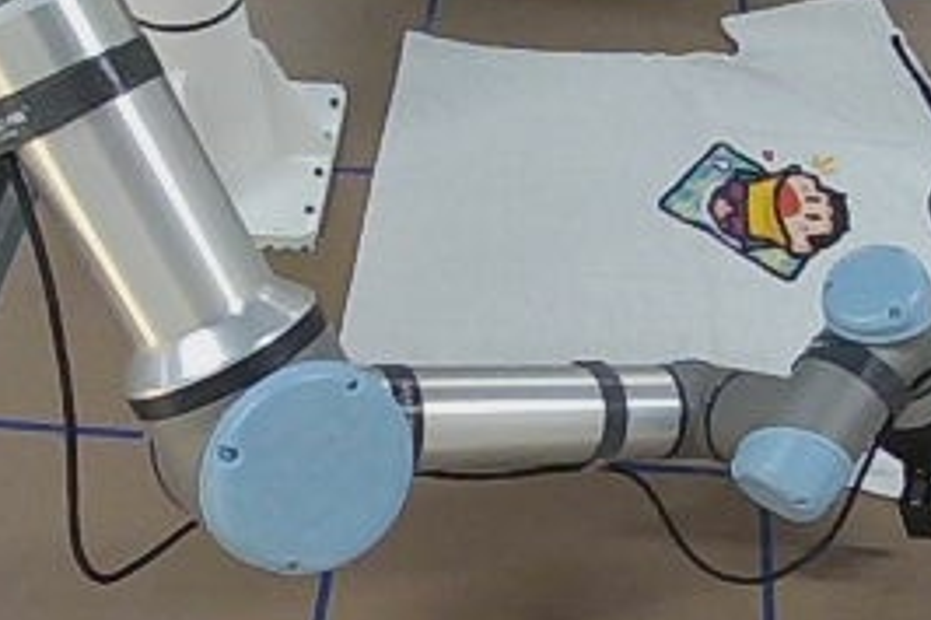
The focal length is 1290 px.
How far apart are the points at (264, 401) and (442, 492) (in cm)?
57.8
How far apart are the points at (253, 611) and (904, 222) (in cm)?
83.3
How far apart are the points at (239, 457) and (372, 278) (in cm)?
75.7
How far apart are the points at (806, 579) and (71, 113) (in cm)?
77.5
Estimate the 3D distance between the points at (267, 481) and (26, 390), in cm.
73.5
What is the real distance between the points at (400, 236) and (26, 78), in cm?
82.5
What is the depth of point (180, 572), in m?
1.177
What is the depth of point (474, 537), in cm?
119.4
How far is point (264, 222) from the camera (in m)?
1.417
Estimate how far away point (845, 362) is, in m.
0.900
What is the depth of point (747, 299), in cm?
136.3
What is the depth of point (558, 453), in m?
0.945
